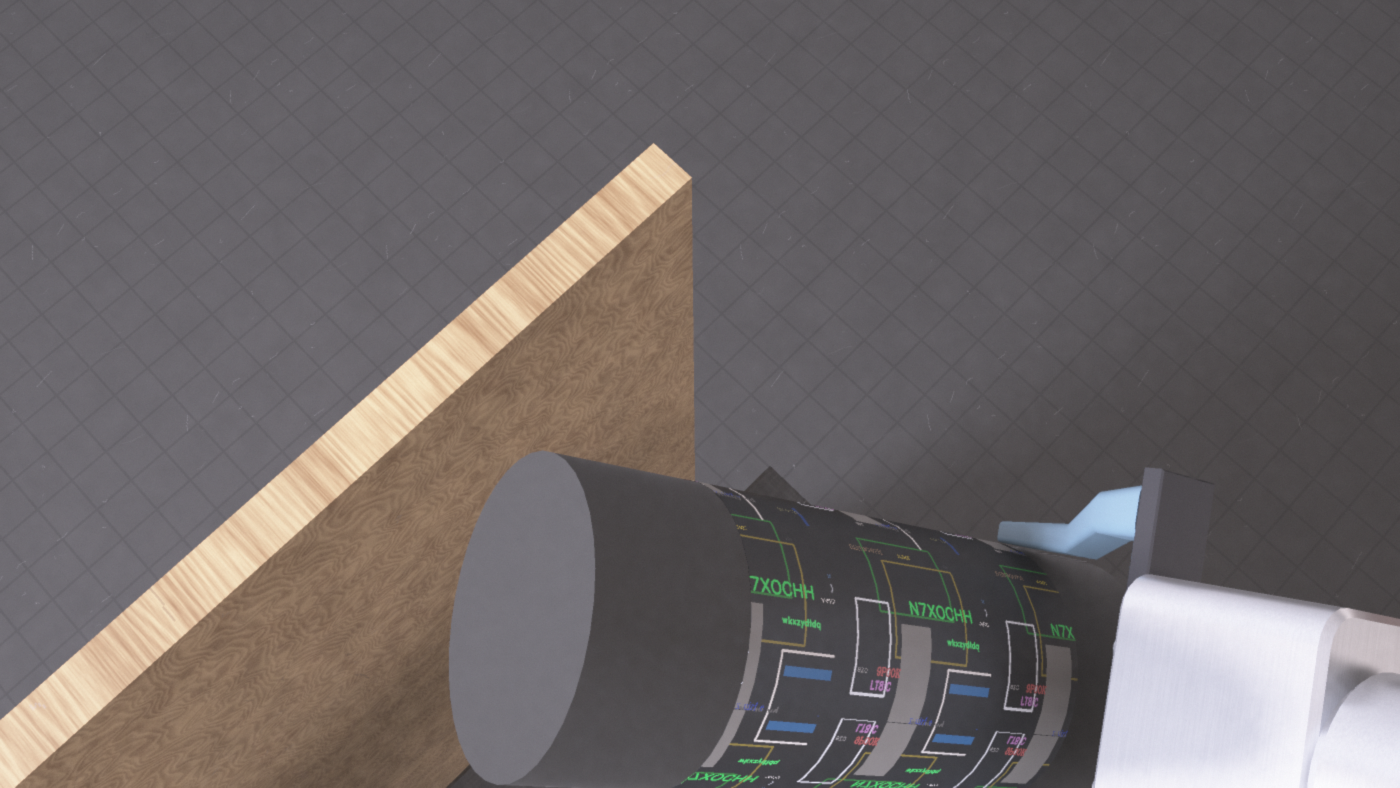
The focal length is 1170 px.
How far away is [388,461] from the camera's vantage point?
1.334 feet

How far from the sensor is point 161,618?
38.3cm

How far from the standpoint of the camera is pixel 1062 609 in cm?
32.4

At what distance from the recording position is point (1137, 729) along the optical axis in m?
0.276

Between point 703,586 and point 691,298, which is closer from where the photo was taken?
point 703,586

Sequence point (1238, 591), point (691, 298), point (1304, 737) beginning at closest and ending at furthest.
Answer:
point (1304, 737) < point (1238, 591) < point (691, 298)

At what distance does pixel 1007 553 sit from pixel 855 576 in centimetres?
7.1

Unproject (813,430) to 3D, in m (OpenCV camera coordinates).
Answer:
(0.156, 0.050, 1.610)

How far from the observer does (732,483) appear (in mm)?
1588

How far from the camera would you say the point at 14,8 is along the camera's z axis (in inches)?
71.18

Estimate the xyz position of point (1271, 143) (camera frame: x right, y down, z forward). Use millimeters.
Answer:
(849, -372, 1742)

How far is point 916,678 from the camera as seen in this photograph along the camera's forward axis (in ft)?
0.940

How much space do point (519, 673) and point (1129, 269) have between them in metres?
1.582

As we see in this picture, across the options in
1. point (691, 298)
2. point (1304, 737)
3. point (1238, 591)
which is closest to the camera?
point (1304, 737)

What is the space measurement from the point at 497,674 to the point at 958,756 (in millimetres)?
120

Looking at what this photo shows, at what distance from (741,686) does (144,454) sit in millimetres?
1543

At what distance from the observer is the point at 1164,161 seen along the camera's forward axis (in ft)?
5.686

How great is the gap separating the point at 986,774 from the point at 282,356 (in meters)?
1.493

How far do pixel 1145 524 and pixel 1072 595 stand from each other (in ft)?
0.140

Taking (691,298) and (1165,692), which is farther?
(691,298)

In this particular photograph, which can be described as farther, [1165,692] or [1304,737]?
[1165,692]

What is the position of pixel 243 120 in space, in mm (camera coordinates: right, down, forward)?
(-682, -408, 1751)

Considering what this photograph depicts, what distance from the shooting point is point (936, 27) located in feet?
5.907
